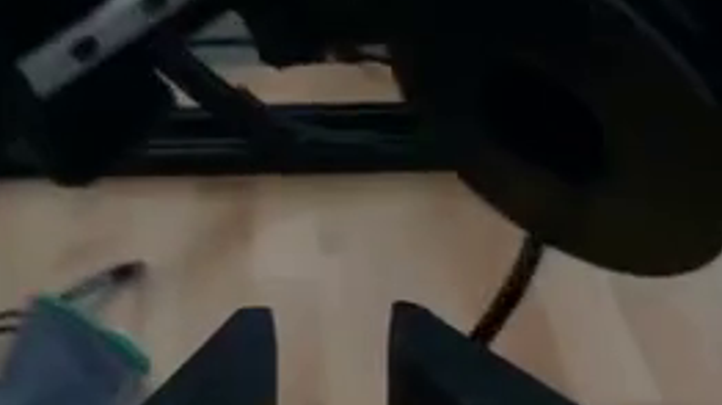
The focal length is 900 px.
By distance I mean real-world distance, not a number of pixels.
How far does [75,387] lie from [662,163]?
1.167ft

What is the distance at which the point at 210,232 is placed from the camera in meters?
0.590

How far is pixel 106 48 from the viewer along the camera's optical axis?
20.0cm

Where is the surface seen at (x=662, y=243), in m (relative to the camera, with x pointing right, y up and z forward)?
(0.048, -0.007, 0.152)

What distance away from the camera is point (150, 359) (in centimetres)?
46.2

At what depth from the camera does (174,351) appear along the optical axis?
0.496 m

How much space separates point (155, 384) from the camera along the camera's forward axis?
1.551ft

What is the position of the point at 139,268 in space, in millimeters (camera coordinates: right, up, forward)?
(-141, -42, 551)

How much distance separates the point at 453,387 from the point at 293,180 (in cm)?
56.6

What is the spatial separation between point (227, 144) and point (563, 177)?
514mm

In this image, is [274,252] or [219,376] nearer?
[219,376]

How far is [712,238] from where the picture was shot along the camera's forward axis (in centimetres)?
14.5

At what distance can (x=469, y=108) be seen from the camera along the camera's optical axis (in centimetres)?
16.8

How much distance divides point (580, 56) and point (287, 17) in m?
0.084

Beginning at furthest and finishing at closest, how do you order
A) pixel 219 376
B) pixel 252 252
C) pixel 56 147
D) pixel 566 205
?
pixel 252 252, pixel 56 147, pixel 566 205, pixel 219 376

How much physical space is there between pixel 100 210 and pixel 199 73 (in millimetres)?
118

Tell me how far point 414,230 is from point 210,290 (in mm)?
144

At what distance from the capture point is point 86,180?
208mm

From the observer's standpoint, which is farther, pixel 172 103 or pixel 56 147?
pixel 172 103

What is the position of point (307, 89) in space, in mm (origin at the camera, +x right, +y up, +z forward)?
(-48, 95, 754)

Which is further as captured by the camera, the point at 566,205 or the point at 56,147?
the point at 56,147

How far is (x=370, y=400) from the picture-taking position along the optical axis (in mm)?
471

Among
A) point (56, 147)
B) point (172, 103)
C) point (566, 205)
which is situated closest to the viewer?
point (566, 205)
